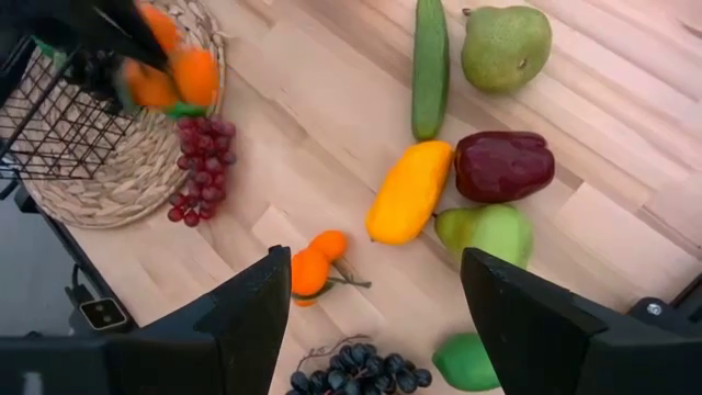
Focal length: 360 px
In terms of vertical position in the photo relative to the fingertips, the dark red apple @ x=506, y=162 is further up.
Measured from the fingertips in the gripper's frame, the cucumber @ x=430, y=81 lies 7.3 centimeters right, 4.2 centimeters up and 28.1 centimeters forward.
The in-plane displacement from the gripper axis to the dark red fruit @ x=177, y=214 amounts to 21.3 centimeters left and 10.7 centimeters down.
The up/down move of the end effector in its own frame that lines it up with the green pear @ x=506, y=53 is 6.8 centimeters up.
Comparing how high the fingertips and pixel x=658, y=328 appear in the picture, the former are higher.
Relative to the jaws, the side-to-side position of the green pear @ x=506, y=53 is 12.8 centimeters right.
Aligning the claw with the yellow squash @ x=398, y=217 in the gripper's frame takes 3.7 centimeters right and 7.7 centimeters down.
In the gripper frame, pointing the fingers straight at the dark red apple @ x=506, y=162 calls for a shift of 12.5 centimeters right and 2.1 centimeters down.
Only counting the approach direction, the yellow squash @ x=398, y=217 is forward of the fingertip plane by 21.1 centimeters.
